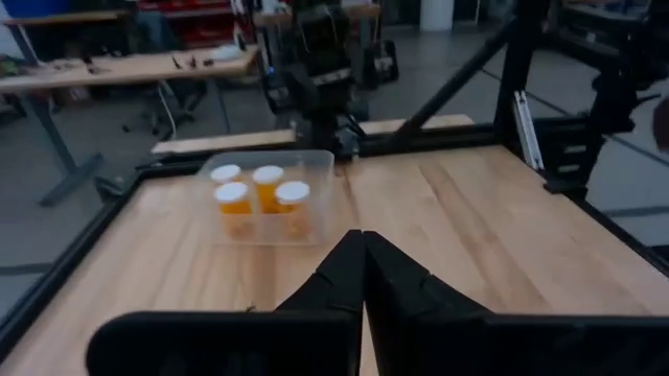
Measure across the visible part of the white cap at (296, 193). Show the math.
Physical size ≈ 4.8 cm
Endpoints: (275, 193), (309, 193)
Apparent size = 309 - 275 = 34 px
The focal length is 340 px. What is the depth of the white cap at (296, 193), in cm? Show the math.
Distance = focal length × physical size / apparent size = 340 × 4.8 / 34 = 48.0 cm
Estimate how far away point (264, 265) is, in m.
0.450
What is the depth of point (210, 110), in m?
3.730
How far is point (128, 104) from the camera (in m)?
4.203
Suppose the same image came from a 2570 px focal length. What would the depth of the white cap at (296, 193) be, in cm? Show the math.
Distance = focal length × physical size / apparent size = 2570 × 4.8 / 34 = 362.8 cm
